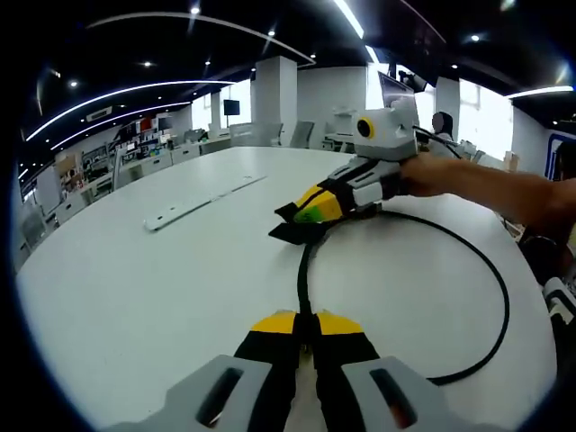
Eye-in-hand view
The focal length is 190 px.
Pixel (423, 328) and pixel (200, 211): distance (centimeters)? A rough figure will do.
33
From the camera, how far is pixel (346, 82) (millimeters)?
3476
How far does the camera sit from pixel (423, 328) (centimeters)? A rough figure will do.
11
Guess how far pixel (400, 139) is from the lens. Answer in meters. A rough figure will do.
0.18
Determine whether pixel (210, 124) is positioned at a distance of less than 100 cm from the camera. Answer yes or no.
No.
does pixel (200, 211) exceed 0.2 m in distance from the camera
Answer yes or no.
Yes.
